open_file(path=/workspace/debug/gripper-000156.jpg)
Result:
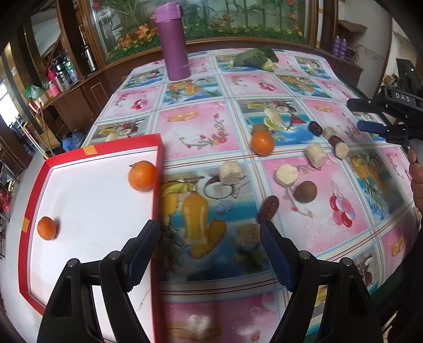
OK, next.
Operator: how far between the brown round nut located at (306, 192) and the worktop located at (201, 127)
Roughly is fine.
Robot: 179 millimetres
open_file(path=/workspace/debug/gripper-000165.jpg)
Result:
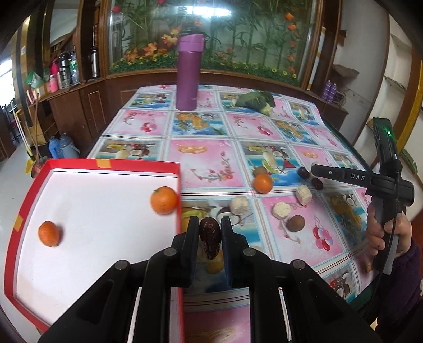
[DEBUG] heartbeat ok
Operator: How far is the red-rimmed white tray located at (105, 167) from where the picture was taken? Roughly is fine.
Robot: 222 millimetres
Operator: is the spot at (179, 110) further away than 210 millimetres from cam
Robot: yes
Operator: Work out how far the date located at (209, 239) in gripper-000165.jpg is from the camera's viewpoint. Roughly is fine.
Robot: 115 millimetres
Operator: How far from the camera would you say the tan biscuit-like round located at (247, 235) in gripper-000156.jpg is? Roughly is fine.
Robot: 151 millimetres
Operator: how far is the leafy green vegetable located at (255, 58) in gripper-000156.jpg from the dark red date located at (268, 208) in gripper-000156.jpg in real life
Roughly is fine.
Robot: 437 millimetres
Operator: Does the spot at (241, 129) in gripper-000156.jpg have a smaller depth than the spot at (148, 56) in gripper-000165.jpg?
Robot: yes
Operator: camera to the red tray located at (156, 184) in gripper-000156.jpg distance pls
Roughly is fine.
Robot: 165 millimetres
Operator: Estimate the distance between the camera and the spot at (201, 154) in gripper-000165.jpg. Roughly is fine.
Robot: 303 millimetres
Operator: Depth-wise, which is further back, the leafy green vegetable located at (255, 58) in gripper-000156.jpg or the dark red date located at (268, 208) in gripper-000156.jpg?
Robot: the leafy green vegetable
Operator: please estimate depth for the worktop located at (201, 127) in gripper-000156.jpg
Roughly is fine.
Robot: 248 millimetres
